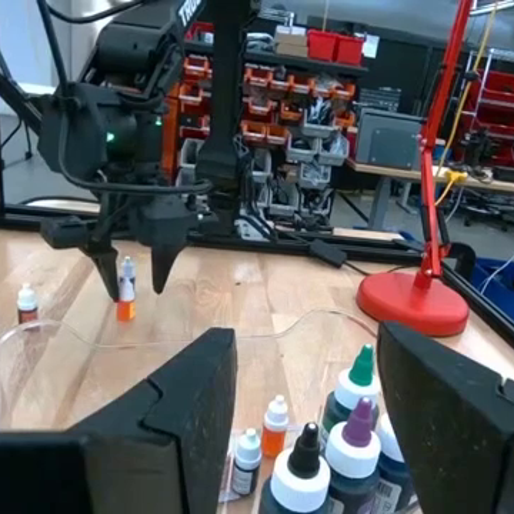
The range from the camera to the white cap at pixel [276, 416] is 0.352 m.
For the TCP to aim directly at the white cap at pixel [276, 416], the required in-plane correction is 0.002 m to the left and 0.180 m down.
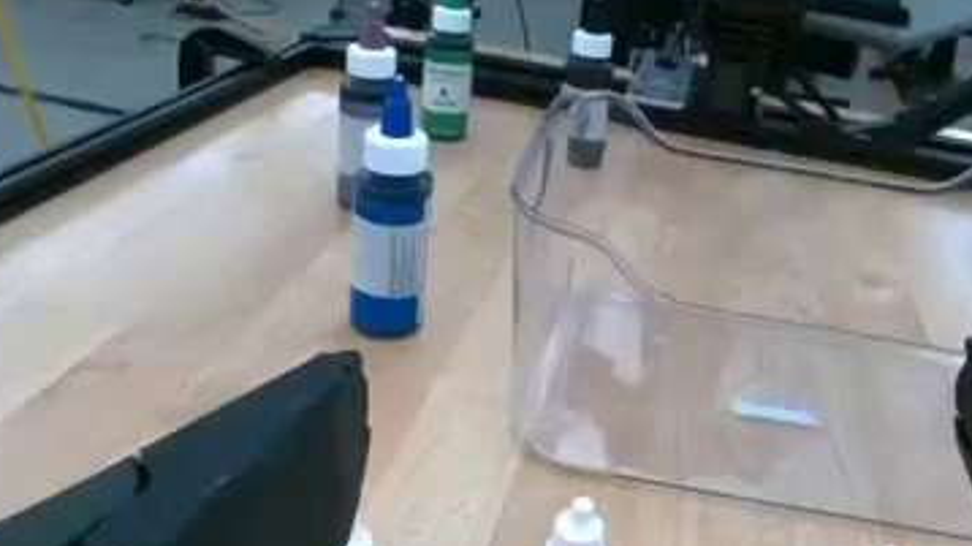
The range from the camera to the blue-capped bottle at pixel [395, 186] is 0.370 m.
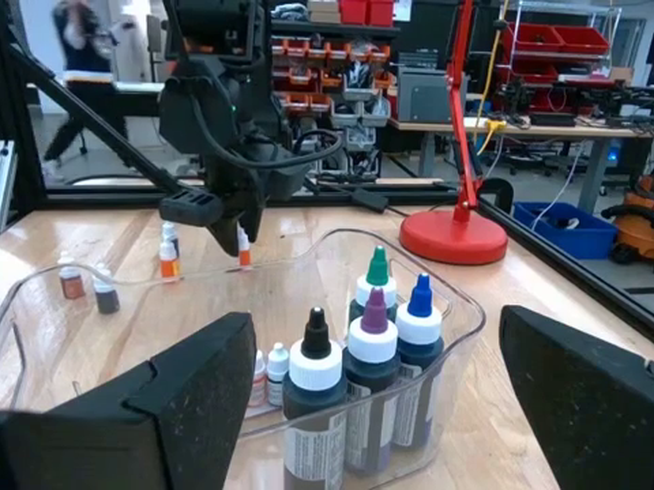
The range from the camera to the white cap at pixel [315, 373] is 0.221 m.
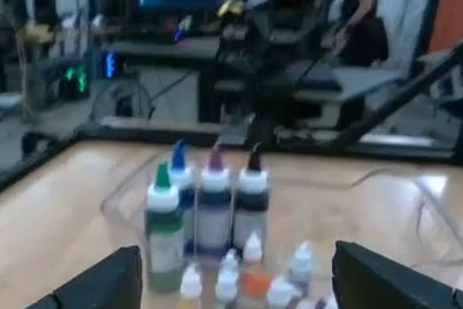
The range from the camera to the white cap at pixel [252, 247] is 0.388 m.
